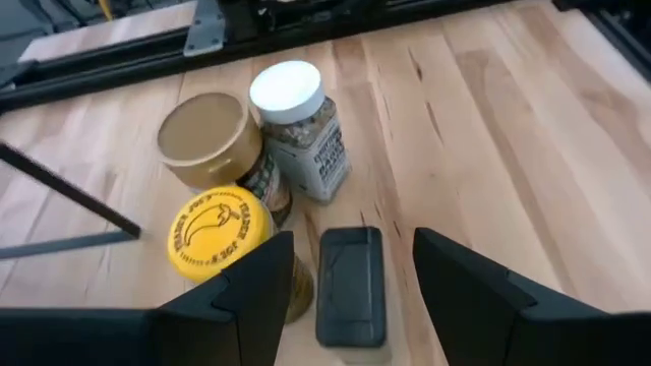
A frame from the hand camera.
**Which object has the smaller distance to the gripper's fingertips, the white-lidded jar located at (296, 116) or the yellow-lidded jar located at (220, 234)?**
yellow-lidded jar

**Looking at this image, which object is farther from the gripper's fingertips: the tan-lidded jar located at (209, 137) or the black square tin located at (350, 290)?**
tan-lidded jar

